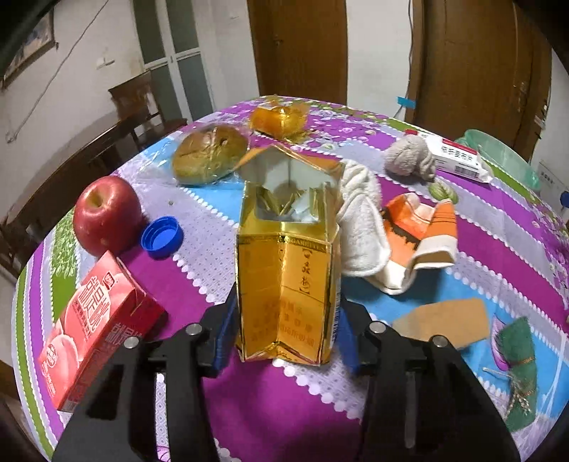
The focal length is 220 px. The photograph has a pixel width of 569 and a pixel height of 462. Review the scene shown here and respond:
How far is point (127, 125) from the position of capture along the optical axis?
2.239ft

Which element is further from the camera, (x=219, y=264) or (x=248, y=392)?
(x=219, y=264)

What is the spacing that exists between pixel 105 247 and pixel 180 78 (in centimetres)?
233.7

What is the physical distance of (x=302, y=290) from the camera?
9.4 cm

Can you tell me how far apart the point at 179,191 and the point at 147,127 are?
2.011 meters

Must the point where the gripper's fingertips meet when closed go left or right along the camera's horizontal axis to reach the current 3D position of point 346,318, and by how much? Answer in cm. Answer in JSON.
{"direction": "right", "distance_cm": 2.5}

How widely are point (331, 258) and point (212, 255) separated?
0.348ft

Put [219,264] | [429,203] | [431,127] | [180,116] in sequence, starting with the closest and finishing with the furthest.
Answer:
[219,264] → [429,203] → [431,127] → [180,116]

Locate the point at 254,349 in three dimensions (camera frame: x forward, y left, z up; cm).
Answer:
(9.6, 1.6, -5.6)

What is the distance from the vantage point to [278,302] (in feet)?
0.333

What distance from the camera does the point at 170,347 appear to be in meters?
0.062

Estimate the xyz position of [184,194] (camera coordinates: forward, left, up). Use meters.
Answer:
(0.217, 0.111, 0.044)

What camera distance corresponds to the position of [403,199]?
0.149m

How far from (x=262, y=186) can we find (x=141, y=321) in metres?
0.116

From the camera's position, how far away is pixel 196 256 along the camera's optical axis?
16.2 cm

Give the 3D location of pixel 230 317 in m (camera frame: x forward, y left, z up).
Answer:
(0.085, 0.023, -0.034)

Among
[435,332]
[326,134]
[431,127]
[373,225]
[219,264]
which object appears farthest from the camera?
[431,127]

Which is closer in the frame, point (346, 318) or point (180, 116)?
point (346, 318)

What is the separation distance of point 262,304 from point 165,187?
21.4 centimetres

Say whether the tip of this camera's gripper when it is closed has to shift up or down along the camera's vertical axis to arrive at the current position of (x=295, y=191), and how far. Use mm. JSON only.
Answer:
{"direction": "up", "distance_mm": 54}

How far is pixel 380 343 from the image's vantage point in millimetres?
66

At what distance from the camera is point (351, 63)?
3.531 ft

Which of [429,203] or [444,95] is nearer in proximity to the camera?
[429,203]

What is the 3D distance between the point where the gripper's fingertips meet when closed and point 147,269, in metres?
0.120

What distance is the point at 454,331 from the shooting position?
77 millimetres

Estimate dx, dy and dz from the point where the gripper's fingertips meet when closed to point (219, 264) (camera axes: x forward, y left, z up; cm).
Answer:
(2.4, 4.9, 1.3)

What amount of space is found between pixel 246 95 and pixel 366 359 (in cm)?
237.7
